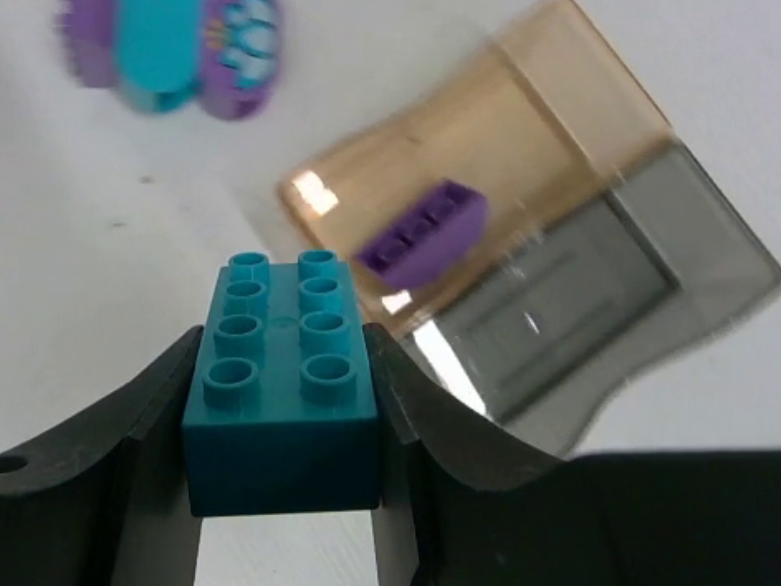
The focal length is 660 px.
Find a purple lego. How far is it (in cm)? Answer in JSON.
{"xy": [444, 225], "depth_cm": 30.0}
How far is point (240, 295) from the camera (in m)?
0.145
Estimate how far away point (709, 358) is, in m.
0.336
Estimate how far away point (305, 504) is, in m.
0.113
